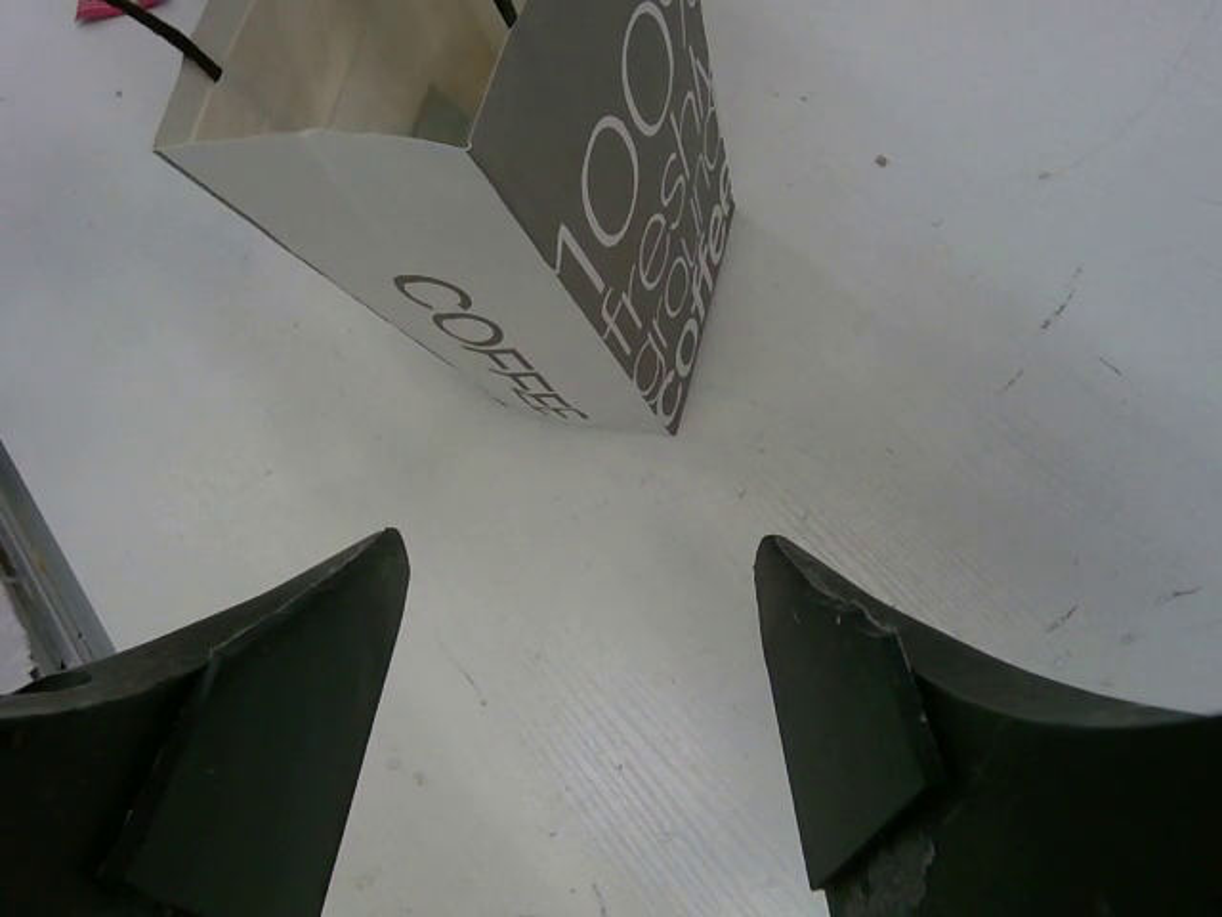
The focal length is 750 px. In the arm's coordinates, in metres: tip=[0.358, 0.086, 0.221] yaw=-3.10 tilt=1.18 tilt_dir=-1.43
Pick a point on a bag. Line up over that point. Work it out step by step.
Bag: pixel (510, 190)
Going straight down, the gripper lands at: (707, 628)
Error right in the picture ≈ -0.019 m
Error up in the picture ≈ 0.090 m
Picture right, in the arm's axes = (cos(yaw), sin(yaw)) = (cos(-3.10), sin(-3.10)) = (-0.999, -0.042)
Picture up, in the arm's axes = (-sin(yaw), cos(yaw)) = (0.042, -0.999)
Move = error right × picture right + error up × picture up = -0.019 × (-0.999, -0.042) + 0.090 × (0.042, -0.999) = (0.023, -0.089) m
New position = tip + move = (0.358, 0.086) + (0.023, -0.089) = (0.381, -0.003) m
Distance to move = √(0.023² + (-0.089)²) = 0.092 m
Already lined up (within 0.02 m)? 0.092 ≥ 0.02, so no
